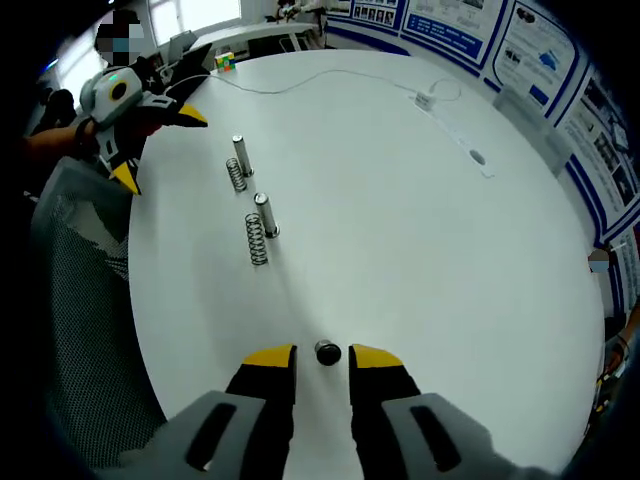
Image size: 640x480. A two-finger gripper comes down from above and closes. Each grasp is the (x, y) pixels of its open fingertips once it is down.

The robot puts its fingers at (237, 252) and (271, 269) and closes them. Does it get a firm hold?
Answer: No

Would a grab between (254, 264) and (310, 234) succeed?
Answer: No

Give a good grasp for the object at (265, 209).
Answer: [[246, 201], [272, 246]]

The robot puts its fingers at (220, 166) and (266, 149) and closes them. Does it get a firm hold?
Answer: Yes

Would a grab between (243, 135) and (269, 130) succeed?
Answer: No

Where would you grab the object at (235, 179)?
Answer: [[223, 169], [257, 145]]

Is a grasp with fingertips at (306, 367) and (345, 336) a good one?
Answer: Yes

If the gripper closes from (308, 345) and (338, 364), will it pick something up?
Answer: Yes

